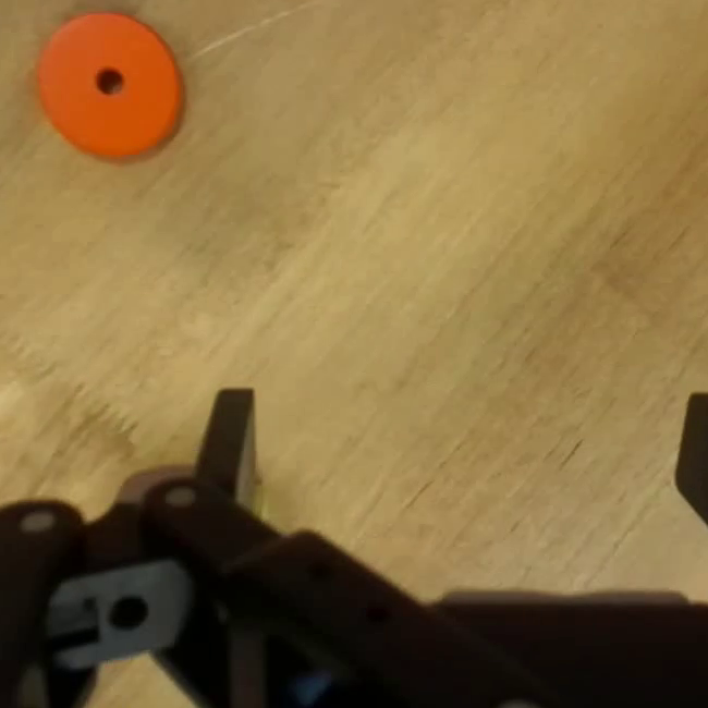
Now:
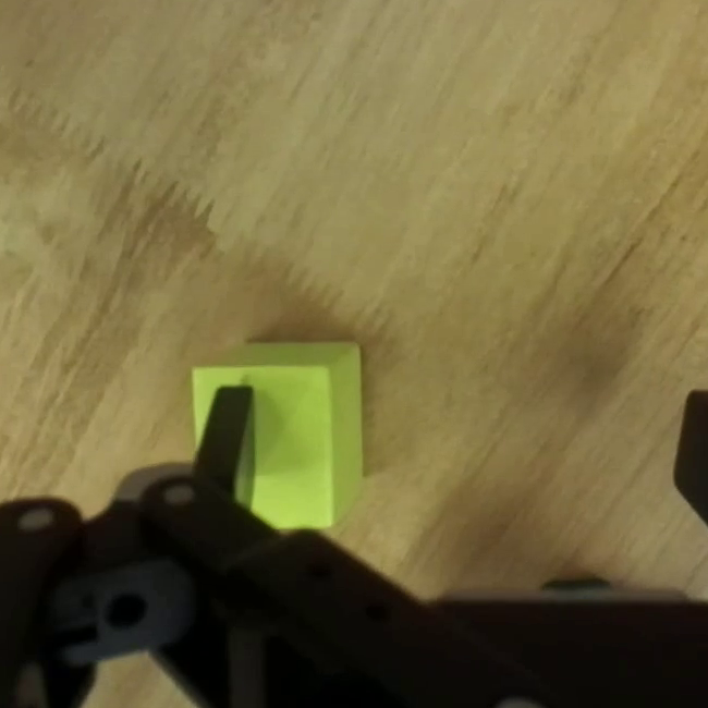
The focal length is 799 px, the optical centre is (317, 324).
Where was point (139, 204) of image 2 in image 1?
[76, 416]
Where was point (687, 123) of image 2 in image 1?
[471, 409]
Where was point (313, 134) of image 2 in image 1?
[222, 382]
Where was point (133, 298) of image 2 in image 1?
[58, 487]
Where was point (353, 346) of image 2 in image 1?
hidden
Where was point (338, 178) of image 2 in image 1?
hidden
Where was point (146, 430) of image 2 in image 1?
hidden
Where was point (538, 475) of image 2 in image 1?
hidden
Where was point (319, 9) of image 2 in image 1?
[241, 296]
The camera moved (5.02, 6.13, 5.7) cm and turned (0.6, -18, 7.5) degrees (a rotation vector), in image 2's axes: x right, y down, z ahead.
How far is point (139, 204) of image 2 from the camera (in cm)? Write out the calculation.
In image 1: (76, 416)
Lens distortion: small
Without the rotation = (76, 416) rotated by (-0.6, 18, -7.5) degrees = (347, 434)
Parallax in y = 434 - 204 = 230 px
Pixels from centre = 434 - 324 = 110 px
Depth = (focal length * move down - pixels from centre * move ahead) / parallax = (799 * 6.13 - 110 * 5.7) / 230 = (4897.87 - 627) / 230 = 4270.87 / 230 = 18.6 cm
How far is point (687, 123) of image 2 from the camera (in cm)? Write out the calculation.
In image 1: (471, 409)
Lens distortion: small
Without the rotation = (471, 409) rotated by (-0.6, 18, -7.5) degrees = (770, 387)
Parallax in y = 387 - 123 = 264 px
Pixels from centre = 387 - 324 = 63 px
Depth = (focal length * move down - pixels from centre * move ahead) / parallax = (799 * 6.13 - 63 * 5.7) / 264 = (4897.87 - 359.1) / 264 = 4538.77 / 264 = 17.2 cm
